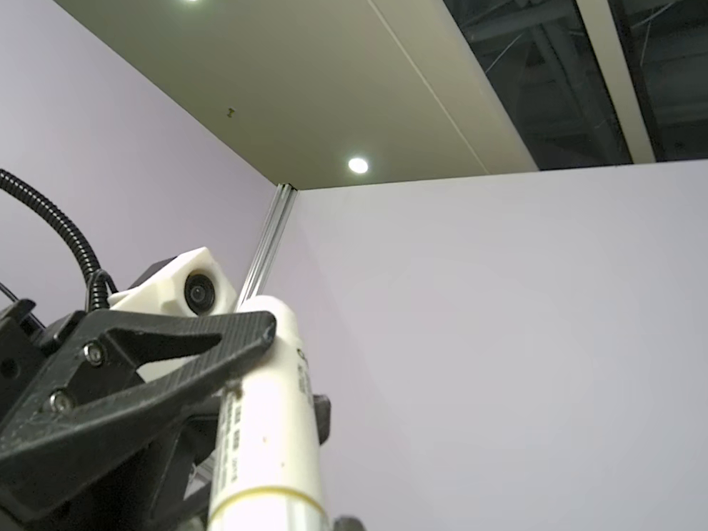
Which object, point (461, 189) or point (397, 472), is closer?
point (397, 472)

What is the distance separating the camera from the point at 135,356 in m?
0.146

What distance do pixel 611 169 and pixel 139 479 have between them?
695mm

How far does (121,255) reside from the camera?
2.512 feet

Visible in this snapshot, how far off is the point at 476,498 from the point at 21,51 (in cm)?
84.3

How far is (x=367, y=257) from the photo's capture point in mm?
877

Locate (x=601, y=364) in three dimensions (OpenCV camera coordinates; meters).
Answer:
(0.271, 0.105, 0.605)

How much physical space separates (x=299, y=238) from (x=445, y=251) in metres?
0.336

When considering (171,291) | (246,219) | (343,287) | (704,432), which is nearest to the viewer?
(171,291)

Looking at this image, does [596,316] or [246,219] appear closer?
[596,316]

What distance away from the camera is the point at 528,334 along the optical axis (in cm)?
66.4

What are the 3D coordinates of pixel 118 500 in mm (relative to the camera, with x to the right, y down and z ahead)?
(-77, 71, 143)

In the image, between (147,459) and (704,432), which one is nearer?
(147,459)

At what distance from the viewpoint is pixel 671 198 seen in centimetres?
63.9

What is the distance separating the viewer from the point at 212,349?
0.399ft

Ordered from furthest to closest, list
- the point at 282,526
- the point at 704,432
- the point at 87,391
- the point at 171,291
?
the point at 704,432
the point at 171,291
the point at 87,391
the point at 282,526

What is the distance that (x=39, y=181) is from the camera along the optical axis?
661mm

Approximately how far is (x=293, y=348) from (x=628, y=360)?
1.844 feet

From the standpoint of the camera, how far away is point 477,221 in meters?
0.777

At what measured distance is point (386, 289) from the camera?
821 mm

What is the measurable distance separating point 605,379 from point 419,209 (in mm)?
369

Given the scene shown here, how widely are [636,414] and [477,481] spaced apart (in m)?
0.184

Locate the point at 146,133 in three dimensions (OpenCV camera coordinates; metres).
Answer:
(-0.366, -0.217, 0.793)
